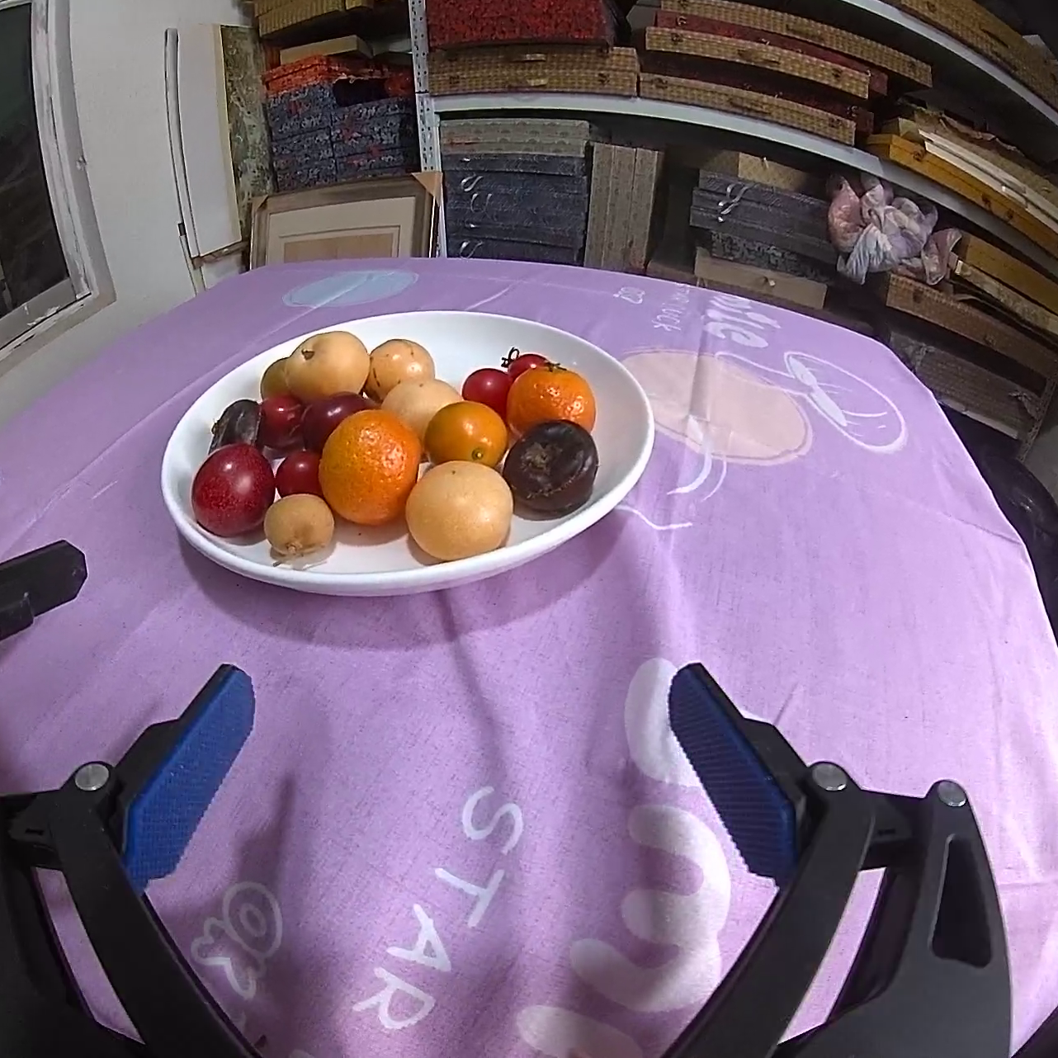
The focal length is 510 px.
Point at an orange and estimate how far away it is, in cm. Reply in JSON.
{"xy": [374, 452], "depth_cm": 19.8}
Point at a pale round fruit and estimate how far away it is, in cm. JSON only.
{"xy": [460, 508], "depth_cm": 19.1}
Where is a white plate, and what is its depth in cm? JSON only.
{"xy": [355, 575], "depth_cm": 16.5}
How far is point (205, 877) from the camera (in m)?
0.12
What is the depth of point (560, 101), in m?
0.88
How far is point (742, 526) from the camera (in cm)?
22.7
